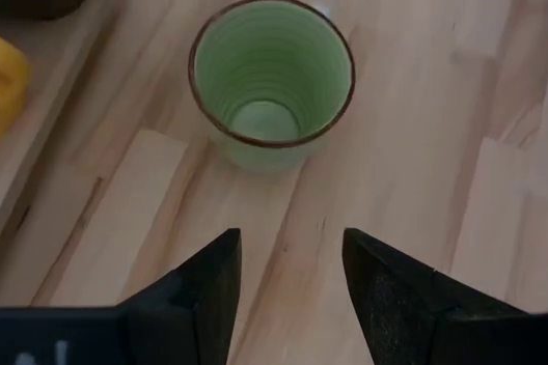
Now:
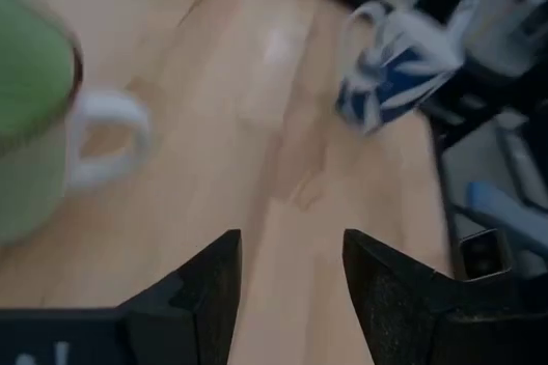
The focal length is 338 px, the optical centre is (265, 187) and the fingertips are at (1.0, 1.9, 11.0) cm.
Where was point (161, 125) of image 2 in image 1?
[372, 75]
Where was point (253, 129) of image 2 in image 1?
[466, 63]
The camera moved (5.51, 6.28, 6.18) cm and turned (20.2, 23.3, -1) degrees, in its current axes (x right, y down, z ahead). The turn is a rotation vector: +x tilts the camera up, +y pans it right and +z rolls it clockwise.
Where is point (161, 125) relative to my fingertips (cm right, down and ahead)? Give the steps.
Match in image 1: (372, 75)
Lens distortion: small
With the camera's turn undone = (372, 75) rotated by (-20.2, -23.3, 1) degrees = (229, 202)
Parallax in y = 202 - 125 = 77 px
Pixels from centre = 202 - 187 = 15 px
Depth = (focal length * move down - pixels from centre * move ahead) / parallax = (338 * 6.28 - 15 * 6.18) / 77 = (2122.64 - 92.7) / 77 = 2029.94 / 77 = 26.4 cm
Right of the camera = (x - centre x) * depth / focal length = (161 - 265) * 26.4 / 338 = -8.1 cm
Down from the camera = (y - centre y) * depth / focal length = (125 - 187) * 26.4 / 338 = -4.8 cm
Offset = (right, down, depth) - fingertips = (-8.1, -4.8, 26.4) - (1.0, 1.9, 11.0) = (-9.1, -6.7, 15.4) cm
Between the fingers? no
